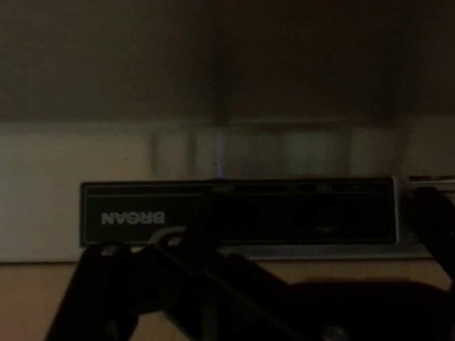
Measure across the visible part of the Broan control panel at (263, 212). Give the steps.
Actual span ~ 14.4 cm
Edges: (80, 214), (397, 211)
Span in pixels = sqrt((397 - 80)**2 + (214 - 211)**2) = 317 px
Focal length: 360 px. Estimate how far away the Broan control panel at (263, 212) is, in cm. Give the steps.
Depth = focal length * actual span / span in pixels = 360 * 14.4 / 317 = 16.4 cm
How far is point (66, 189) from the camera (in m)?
0.17
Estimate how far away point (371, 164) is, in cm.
16.3
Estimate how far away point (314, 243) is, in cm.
16.2
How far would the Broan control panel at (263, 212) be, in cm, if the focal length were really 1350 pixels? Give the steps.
Depth = focal length * actual span / span in pixels = 1350 * 14.4 / 317 = 61.3 cm
